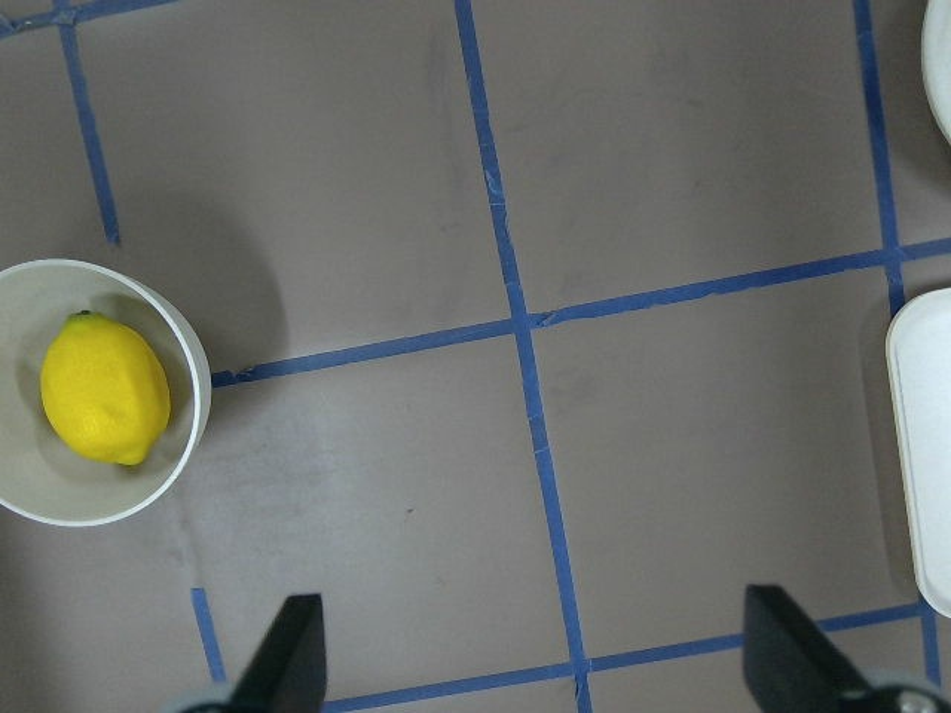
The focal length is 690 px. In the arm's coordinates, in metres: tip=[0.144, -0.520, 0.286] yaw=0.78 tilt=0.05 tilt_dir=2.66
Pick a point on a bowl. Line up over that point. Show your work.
Bowl: at (51, 483)
Where the gripper would land: (506, 418)
Error right in the picture ≈ -0.271 m
Error up in the picture ≈ -0.027 m
Picture right, in the arm's axes = (cos(yaw), sin(yaw)) = (cos(0.78), sin(0.78)) = (0.711, 0.703)
Picture up, in the arm's axes = (-sin(yaw), cos(yaw)) = (-0.703, 0.711)
Move = error right × picture right + error up × picture up = -0.271 × (0.711, 0.703) + (-0.027) × (-0.703, 0.711) = (-0.174, -0.210) m
New position = tip + move = (0.144, -0.520) + (-0.174, -0.210) = (-0.030, -0.730) m
Length of the move = √((-0.174)² + (-0.210)²) = 0.273 m
Lined up before moving (within 0.02 m)? 0.273 ≥ 0.02, so no
